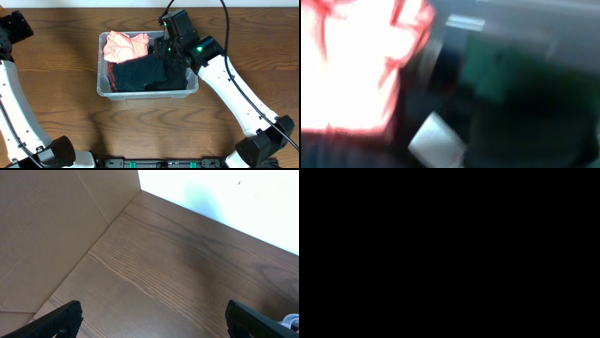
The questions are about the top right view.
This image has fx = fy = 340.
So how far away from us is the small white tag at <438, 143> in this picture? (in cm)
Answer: 20.0 cm
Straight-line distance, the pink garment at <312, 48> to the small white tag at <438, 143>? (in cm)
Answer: 10.4 cm
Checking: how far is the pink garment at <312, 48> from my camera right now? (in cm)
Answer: 21.3 cm
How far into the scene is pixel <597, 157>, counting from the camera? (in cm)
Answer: 22.5 cm
